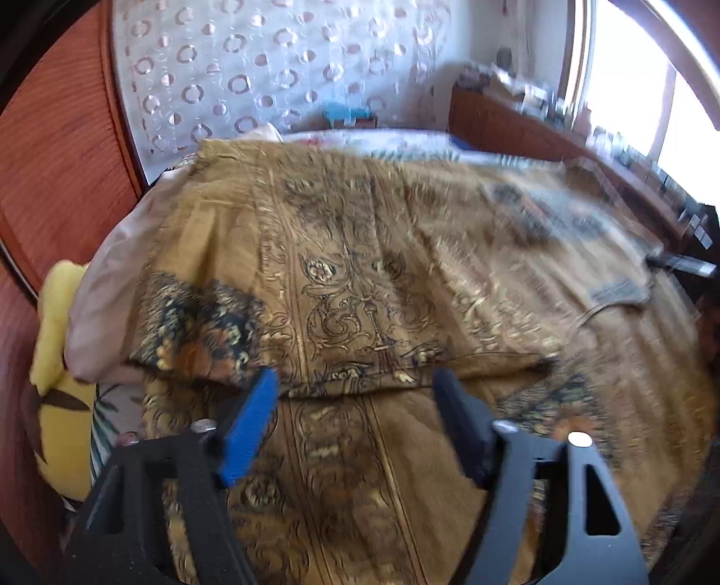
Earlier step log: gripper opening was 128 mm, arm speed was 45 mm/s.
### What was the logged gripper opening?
The logged gripper opening was 128 mm.

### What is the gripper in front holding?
The gripper in front does not appear to be holding anything.

### For the gold cloth located at <360, 270> and point <141, 173>, which is farther from the camera?
Point <141, 173>, it's more distant.

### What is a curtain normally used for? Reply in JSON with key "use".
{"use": "covering a window or opening for privacy or shade"}

### What is the Euclidean distance between point <344, 113> and the gold cloth located at <360, 270>? A rough figure will do.
It's about 182 centimetres.

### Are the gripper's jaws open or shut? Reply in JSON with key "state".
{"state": "open"}

